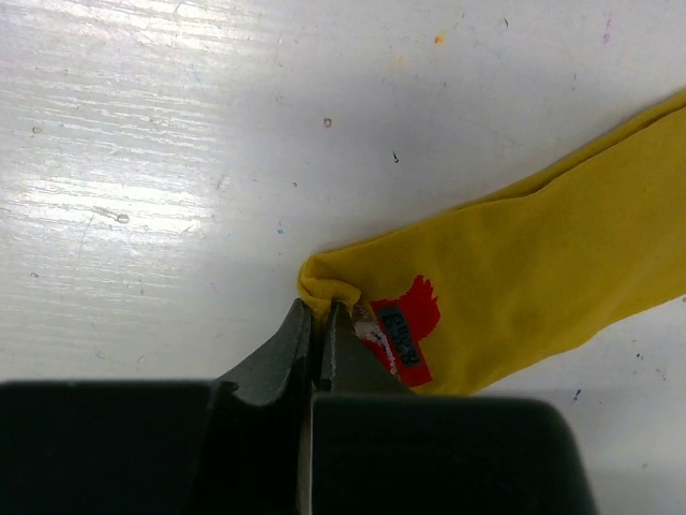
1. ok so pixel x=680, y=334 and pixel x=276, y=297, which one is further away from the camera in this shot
pixel x=680, y=334
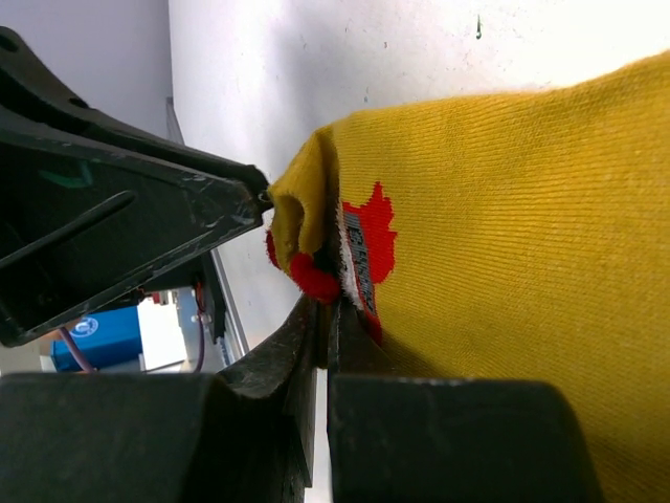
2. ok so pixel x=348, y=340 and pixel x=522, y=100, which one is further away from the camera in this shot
pixel x=348, y=340
